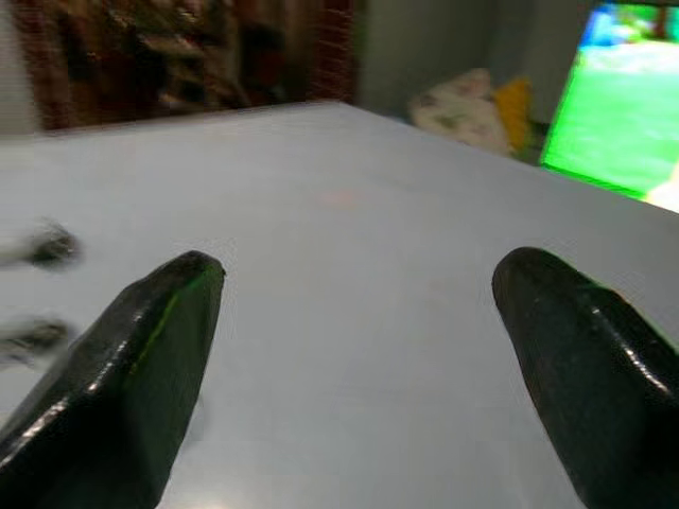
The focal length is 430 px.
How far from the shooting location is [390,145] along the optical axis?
84.3 centimetres

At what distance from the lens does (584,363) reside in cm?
6.9

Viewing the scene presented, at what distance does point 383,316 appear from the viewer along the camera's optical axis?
307 millimetres

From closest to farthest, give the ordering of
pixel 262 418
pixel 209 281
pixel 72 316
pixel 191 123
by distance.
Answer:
pixel 209 281 < pixel 262 418 < pixel 72 316 < pixel 191 123

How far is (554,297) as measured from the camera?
7.8 centimetres

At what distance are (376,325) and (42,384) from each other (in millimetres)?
251

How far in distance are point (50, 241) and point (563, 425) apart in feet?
1.200

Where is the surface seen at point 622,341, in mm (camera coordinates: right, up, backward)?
(42, -14, -64)

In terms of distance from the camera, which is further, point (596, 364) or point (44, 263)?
point (44, 263)

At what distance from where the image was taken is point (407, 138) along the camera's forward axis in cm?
87.6

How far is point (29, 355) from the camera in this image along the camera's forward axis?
0.240 m

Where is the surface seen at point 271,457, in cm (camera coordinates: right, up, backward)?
(-3.2, -10.0, -20.2)

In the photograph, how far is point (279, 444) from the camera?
8.20 inches

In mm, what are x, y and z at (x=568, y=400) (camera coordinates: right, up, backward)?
(39, -26, -73)

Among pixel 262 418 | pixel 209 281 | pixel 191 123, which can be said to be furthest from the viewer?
pixel 191 123

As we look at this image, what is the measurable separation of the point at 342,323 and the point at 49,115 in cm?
101.7

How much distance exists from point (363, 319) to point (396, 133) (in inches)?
25.85

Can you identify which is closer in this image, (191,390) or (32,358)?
(191,390)

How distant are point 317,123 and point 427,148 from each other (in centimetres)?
22.6

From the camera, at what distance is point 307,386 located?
0.243m

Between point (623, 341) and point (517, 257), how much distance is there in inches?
1.30

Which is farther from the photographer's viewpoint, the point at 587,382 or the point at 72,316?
the point at 72,316

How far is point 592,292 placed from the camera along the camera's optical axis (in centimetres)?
7.4
